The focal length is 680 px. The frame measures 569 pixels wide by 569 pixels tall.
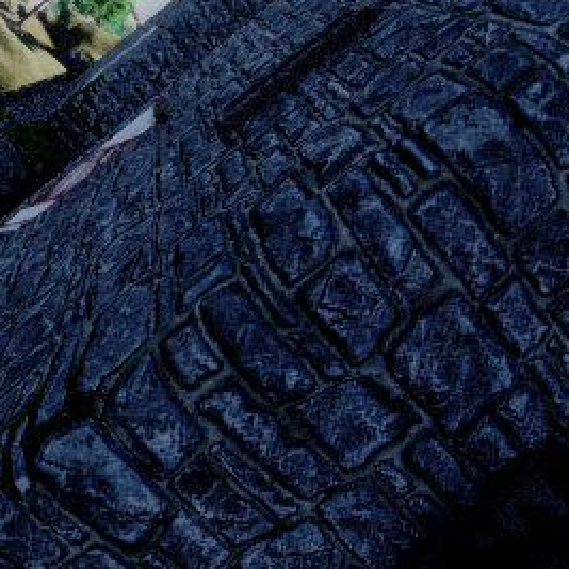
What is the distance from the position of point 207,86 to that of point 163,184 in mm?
3307

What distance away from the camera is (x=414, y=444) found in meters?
5.74

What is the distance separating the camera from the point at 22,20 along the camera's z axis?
151ft

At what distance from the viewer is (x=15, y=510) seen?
213 inches

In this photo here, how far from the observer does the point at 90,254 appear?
26.3ft

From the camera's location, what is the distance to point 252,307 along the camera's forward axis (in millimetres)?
5027

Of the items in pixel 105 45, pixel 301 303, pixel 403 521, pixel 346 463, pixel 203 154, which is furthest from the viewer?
pixel 105 45

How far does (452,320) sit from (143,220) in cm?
386

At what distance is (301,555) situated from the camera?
604 cm

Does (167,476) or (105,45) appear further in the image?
(105,45)

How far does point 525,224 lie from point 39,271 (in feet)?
20.7

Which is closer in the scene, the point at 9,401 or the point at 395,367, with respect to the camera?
the point at 395,367

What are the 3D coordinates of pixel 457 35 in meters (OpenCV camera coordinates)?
(1.54, -2.22, 5.74)

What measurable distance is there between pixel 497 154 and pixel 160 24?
71.6ft

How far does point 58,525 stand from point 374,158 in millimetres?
3584

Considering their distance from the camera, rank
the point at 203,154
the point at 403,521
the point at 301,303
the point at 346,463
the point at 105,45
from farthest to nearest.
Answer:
the point at 105,45 → the point at 203,154 → the point at 403,521 → the point at 346,463 → the point at 301,303

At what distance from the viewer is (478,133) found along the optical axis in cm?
470

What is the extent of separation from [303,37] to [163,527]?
6.50m

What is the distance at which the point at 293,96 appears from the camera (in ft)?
24.5

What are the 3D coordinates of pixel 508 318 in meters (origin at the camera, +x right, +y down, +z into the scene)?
(1.72, 0.22, 5.35)

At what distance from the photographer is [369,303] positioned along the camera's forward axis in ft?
16.6

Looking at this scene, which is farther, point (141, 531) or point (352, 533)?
point (352, 533)

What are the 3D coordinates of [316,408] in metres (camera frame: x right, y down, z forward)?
(0.25, 0.88, 5.40)
